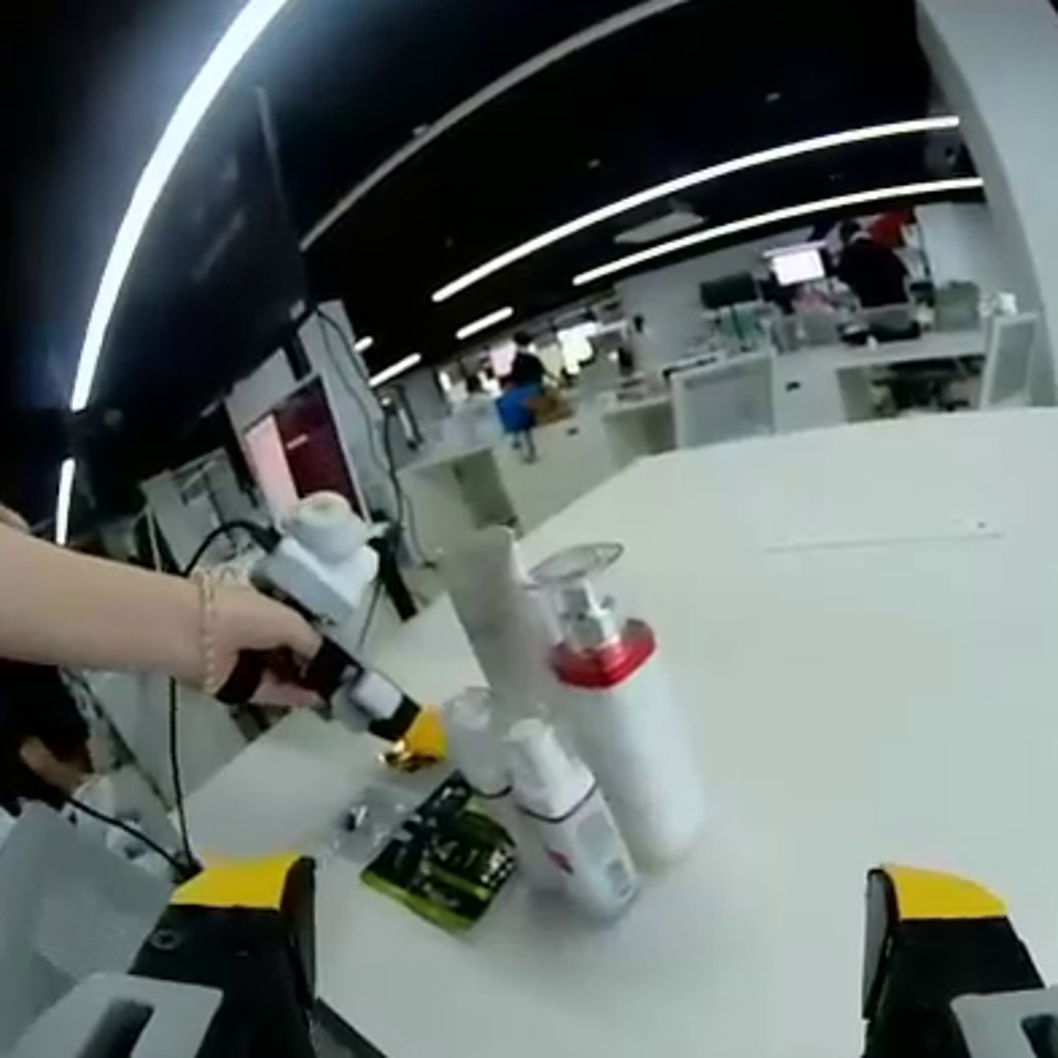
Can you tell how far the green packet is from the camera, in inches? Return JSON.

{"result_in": 12.5}

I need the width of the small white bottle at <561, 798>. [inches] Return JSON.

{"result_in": 1.2}

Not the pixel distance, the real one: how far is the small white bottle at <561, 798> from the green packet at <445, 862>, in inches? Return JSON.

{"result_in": 5.8}

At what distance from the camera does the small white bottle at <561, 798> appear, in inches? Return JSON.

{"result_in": 8.6}

